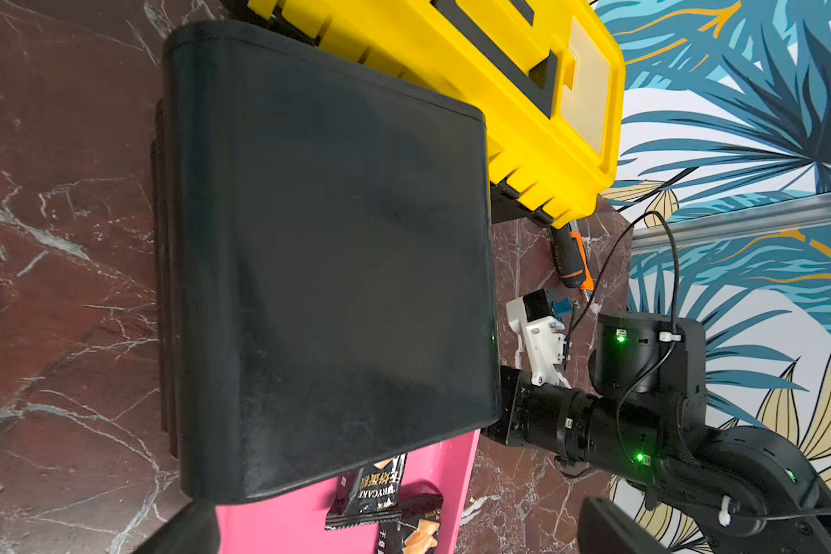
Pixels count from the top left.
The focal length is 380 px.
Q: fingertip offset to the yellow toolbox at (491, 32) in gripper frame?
right by 69mm; up by 125mm; forward by 266mm
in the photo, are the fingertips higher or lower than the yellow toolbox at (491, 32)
lower
